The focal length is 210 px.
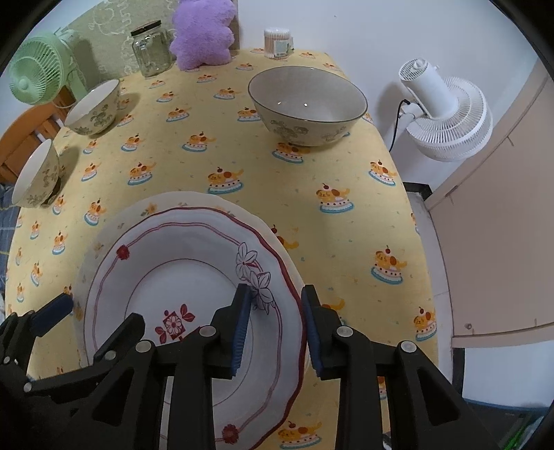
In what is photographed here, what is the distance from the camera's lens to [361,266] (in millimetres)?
186

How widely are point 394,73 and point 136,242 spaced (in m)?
0.73

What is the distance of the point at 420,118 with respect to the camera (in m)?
0.40

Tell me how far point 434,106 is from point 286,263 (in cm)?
54.4

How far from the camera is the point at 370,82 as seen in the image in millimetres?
466

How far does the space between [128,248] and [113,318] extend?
2.23 inches

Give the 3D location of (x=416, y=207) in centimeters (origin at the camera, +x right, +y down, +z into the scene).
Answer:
(83.0, -17.8, 105.4)

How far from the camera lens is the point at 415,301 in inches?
6.82

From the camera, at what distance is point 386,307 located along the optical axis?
172 mm

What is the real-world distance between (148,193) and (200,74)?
0.28 metres

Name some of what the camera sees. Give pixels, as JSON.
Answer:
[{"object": "white fan", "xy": [446, 110]}]

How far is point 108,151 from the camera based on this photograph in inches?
9.24

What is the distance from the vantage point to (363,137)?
0.820 feet

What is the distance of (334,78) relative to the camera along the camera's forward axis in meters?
0.20

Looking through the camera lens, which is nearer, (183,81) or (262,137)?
(262,137)

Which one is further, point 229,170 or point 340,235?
point 229,170

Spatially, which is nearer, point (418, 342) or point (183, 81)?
point (418, 342)

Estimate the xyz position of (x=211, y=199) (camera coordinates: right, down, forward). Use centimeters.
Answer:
(-4.4, -2.6, 14.2)
